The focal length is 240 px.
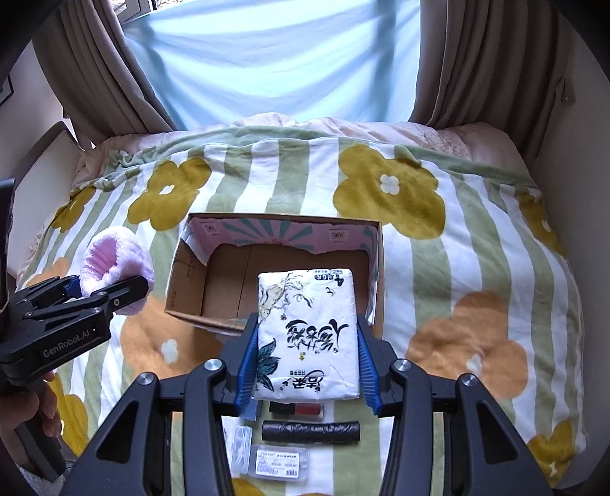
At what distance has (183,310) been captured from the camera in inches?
12.70

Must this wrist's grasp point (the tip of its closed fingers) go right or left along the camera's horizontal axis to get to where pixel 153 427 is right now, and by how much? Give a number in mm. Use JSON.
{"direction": "left", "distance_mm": 47}

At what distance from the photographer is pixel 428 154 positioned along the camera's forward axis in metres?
0.483

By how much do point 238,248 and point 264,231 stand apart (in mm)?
76

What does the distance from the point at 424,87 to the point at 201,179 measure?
0.729m

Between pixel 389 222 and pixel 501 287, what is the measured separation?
24.9cm

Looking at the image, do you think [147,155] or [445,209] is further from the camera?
[147,155]

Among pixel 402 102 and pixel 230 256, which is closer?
pixel 230 256

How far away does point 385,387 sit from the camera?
67mm

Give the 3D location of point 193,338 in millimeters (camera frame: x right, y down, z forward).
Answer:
(-190, 134, 345)

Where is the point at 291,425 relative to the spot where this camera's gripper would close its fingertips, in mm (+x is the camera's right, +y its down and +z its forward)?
(-21, 194, 134)

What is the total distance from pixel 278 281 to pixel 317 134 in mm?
528

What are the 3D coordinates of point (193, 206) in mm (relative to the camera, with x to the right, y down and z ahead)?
(-246, -115, 455)

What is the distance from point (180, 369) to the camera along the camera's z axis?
31.6cm

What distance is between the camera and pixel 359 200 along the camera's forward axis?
43.2 centimetres

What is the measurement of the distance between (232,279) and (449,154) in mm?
605

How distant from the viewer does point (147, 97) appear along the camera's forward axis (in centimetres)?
51.8

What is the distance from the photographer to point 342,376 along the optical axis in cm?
8.7

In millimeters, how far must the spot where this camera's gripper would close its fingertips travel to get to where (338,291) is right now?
39

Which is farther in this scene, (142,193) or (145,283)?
(142,193)

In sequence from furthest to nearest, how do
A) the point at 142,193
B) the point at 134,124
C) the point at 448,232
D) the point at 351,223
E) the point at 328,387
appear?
the point at 134,124 → the point at 142,193 → the point at 448,232 → the point at 351,223 → the point at 328,387

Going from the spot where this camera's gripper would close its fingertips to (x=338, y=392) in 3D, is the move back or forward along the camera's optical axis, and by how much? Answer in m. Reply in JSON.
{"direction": "back", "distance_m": 0.044}

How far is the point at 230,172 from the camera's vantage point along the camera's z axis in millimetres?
504

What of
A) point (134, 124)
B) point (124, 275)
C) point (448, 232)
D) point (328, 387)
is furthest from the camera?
point (134, 124)

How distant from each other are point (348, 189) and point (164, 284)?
0.411 m

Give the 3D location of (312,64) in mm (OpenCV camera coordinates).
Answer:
(23, -699, 621)

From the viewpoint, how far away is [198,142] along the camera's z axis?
1.808ft
